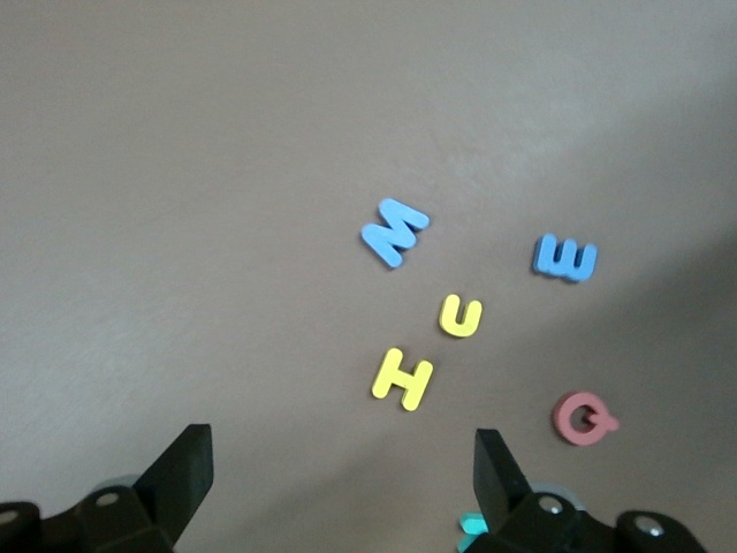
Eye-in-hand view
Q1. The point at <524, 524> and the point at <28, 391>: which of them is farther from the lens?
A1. In terms of distance to the camera, between the point at <524, 524> and the point at <28, 391> the larger belongs to the point at <28, 391>.

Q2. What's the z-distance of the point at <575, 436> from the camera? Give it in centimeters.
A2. The camera sees the point at <575, 436> at a depth of 27.8 cm.

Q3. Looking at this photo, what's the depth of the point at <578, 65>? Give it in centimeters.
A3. From the viewpoint of this photo, the point at <578, 65> is 29.6 cm away.

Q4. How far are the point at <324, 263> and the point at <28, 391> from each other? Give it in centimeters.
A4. Straight-line distance, the point at <324, 263> to the point at <28, 391>: 19.6 cm.

